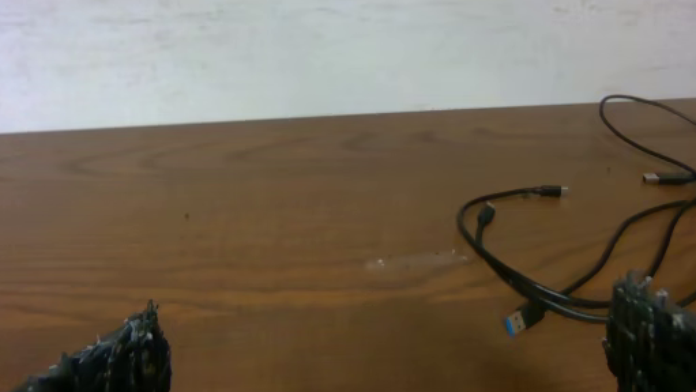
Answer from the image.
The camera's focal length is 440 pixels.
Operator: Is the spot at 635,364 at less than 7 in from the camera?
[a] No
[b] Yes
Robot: b
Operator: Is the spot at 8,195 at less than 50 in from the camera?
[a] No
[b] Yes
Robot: b
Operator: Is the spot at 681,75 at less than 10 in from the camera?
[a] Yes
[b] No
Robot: b
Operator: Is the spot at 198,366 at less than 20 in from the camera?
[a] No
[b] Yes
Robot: b
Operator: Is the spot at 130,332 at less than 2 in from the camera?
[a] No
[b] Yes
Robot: a
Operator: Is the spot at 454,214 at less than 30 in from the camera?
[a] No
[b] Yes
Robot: b
